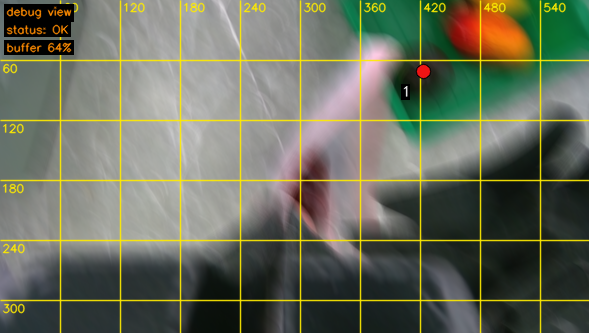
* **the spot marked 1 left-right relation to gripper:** Right
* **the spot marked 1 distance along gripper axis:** 244 mm
